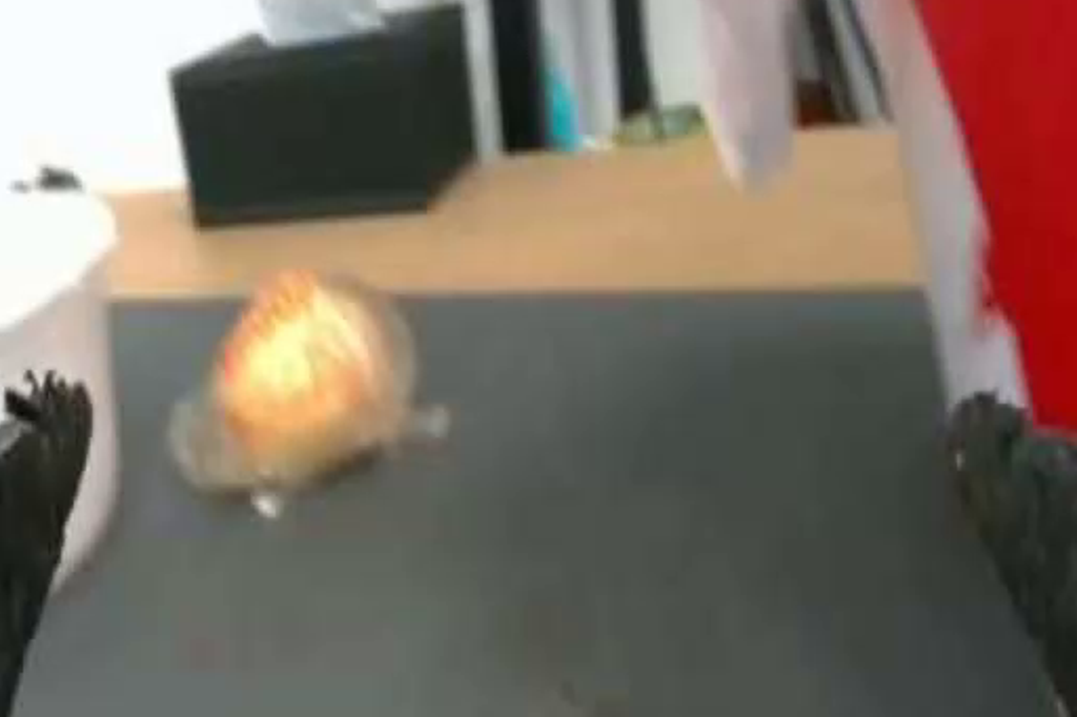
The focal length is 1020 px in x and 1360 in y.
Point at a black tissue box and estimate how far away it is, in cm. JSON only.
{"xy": [346, 123], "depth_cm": 73.2}
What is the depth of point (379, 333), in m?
0.44
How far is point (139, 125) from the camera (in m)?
0.94
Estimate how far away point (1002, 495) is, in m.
0.11
